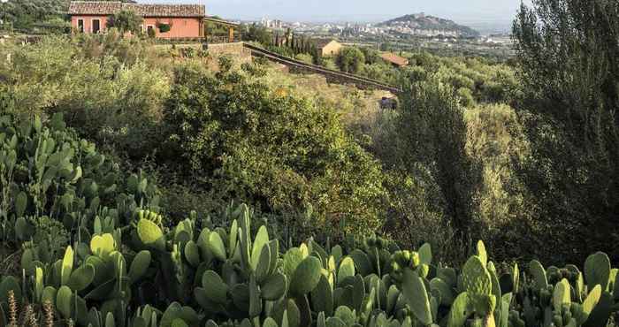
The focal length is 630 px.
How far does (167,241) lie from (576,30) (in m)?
5.32

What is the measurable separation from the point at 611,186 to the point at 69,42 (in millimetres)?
16440

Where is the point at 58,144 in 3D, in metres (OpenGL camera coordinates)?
(-2.38, 0.18, -5.97)

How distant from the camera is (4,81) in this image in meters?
12.3

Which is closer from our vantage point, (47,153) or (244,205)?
(244,205)

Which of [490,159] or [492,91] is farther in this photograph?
[492,91]

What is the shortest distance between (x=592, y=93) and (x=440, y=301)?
4360 mm

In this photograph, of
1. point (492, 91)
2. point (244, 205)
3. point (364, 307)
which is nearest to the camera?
point (364, 307)

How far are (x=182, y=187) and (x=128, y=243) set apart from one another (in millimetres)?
4038

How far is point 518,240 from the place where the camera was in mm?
6676

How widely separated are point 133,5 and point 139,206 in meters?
34.1

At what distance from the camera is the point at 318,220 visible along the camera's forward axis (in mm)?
6906

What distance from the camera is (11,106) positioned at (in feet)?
29.7

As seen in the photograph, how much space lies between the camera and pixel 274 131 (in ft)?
30.7

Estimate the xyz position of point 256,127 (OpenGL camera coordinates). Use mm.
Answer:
(-789, 537, -9430)

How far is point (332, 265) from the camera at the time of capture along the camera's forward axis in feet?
9.48

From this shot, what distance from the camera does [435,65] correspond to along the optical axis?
35.9 meters

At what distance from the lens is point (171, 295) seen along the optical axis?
311cm

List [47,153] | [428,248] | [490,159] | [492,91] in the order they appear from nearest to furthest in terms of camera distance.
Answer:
[428,248] → [47,153] → [490,159] → [492,91]

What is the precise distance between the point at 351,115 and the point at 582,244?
39.7ft

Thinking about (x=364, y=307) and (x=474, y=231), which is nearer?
(x=364, y=307)

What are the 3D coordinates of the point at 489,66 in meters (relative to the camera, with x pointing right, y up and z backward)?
(11.44, 6.16, -39.97)

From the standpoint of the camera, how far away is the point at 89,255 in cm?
301
